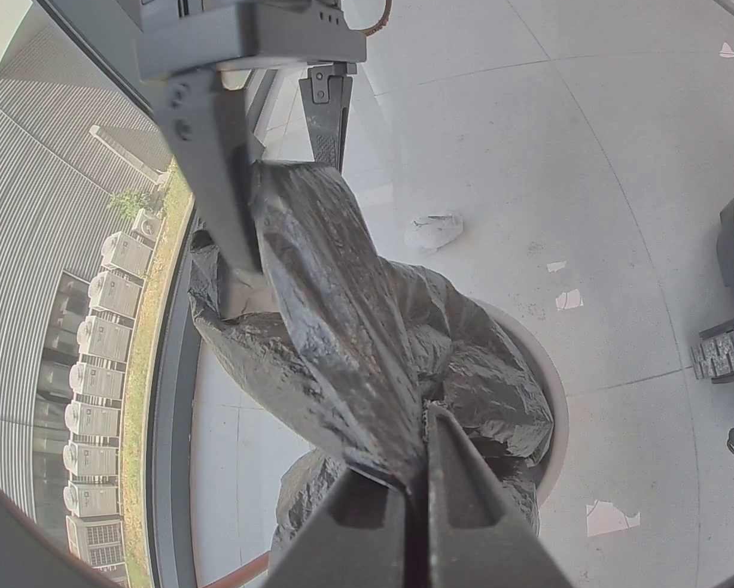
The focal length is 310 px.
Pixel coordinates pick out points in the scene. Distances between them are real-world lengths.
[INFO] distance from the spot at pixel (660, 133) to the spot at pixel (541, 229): 39.3cm.
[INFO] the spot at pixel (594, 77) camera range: 53.1cm.
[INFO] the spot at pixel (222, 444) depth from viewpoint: 60.1cm.
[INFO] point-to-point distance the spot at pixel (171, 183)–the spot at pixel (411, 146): 64.1cm.
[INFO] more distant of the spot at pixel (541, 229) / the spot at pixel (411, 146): The spot at pixel (411, 146).
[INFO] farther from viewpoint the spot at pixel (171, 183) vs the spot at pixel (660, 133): The spot at pixel (171, 183).
